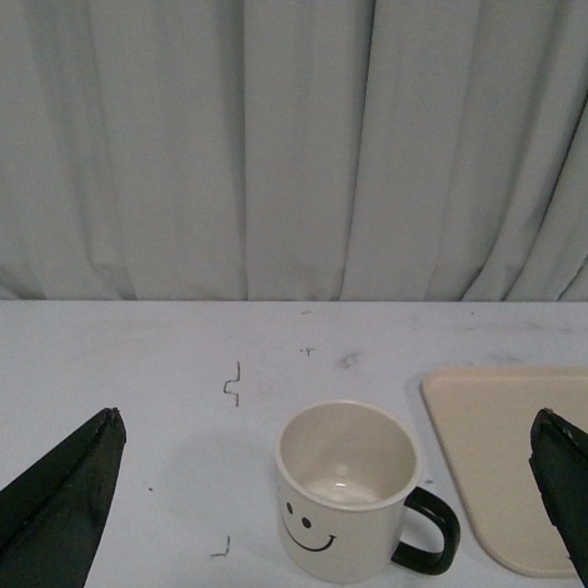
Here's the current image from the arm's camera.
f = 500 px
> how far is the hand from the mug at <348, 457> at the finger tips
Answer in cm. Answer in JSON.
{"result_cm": 29.4}
